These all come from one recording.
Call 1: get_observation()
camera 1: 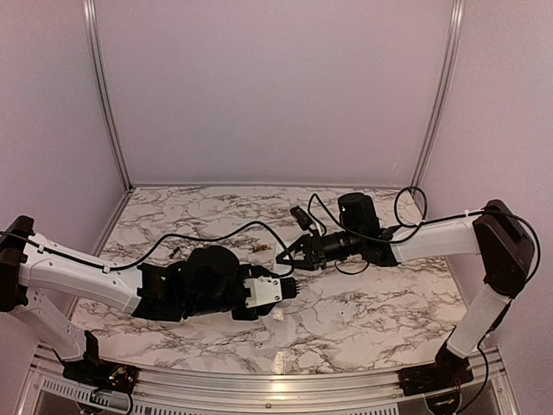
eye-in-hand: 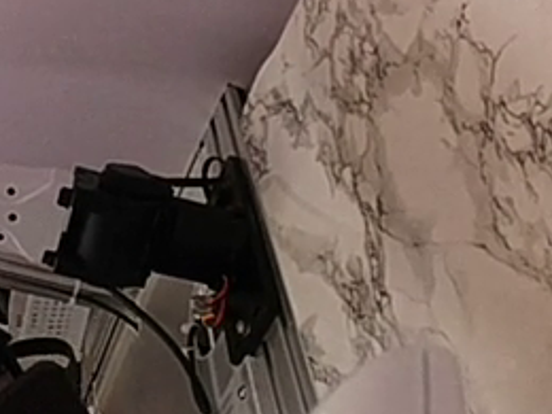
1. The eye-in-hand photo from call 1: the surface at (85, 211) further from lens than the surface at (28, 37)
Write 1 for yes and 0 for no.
0
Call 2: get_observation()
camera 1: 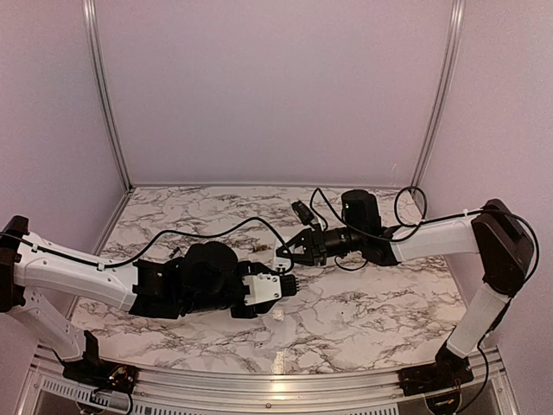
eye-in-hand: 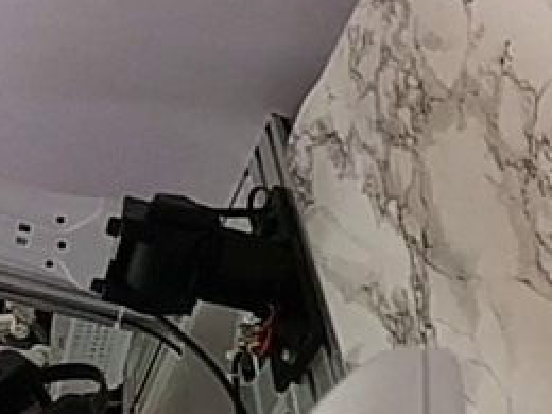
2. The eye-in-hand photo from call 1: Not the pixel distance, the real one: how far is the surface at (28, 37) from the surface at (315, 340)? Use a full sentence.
In the real scene, the surface at (28, 37) and the surface at (315, 340) are separated by 42.4 cm, point to point.
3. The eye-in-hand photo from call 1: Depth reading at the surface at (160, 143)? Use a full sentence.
The surface at (160, 143) has a depth from the camera of 76.7 cm.
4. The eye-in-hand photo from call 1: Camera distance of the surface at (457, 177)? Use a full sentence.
Seen from the camera, the surface at (457, 177) lies at a depth of 35.5 cm.
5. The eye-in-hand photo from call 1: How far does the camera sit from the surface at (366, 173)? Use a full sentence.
Seen from the camera, the surface at (366, 173) lies at a depth of 44.1 cm.
